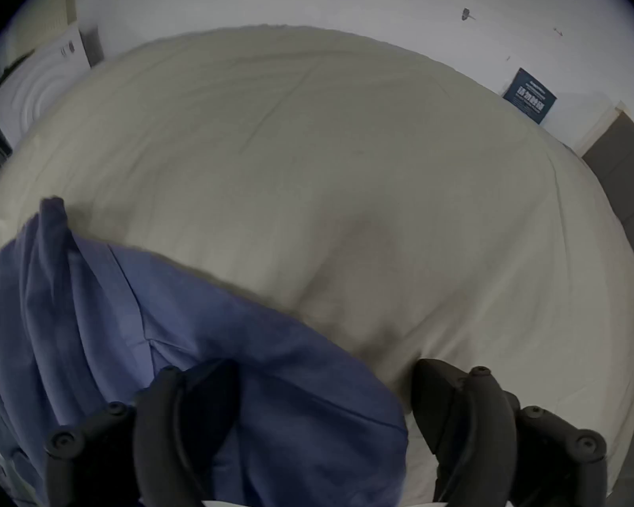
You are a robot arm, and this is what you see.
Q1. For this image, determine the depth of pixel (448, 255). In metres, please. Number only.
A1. 0.101

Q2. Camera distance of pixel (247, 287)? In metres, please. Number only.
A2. 0.097

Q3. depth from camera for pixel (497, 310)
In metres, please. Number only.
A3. 0.089

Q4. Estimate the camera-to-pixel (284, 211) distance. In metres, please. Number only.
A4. 0.112

